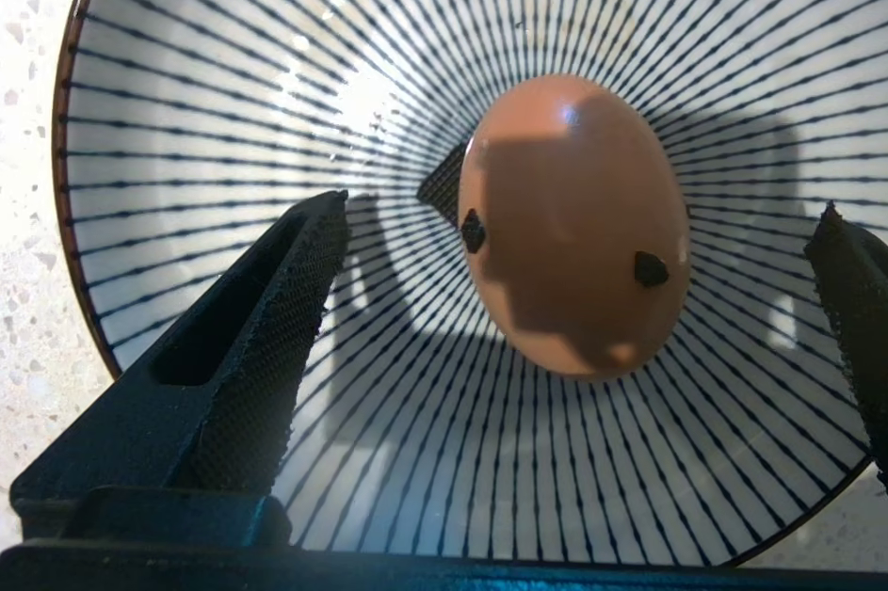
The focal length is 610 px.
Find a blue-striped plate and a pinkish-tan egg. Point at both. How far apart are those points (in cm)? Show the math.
Blue-striped plate: pixel (201, 55), depth ≈ 12.2 cm
Pinkish-tan egg: pixel (567, 150), depth ≈ 10.2 cm
Gap in the image plane ≈ 7.6 cm
Depth gap = 12.2 − 10.2 = 2.0 cm
Straight-line distance = √(gap in the image plane² + depth gap²) = √(7.6² + 2.0²) = 7.9 cm
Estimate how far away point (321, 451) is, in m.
0.14
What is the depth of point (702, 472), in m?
0.14
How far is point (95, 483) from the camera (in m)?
0.06
